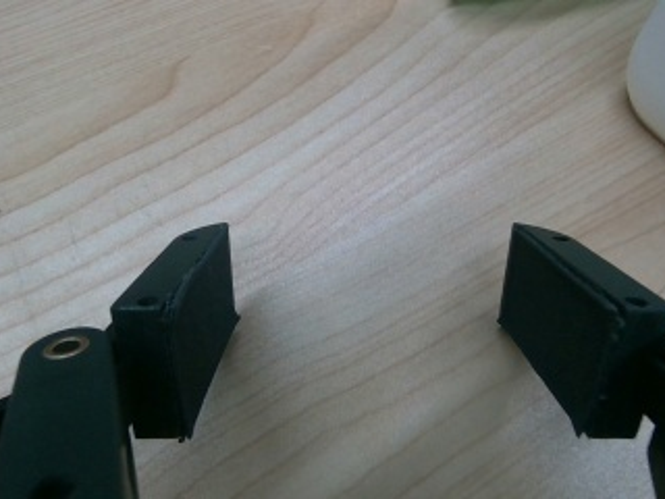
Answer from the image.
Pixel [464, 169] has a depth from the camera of 127 millimeters.
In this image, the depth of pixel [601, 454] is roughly 92 millimeters.
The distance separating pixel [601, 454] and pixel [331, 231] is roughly 78 millimeters.
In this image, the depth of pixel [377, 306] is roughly 108 millimeters.
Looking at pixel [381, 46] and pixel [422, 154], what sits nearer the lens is pixel [422, 154].
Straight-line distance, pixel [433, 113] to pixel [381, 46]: 33 millimeters.
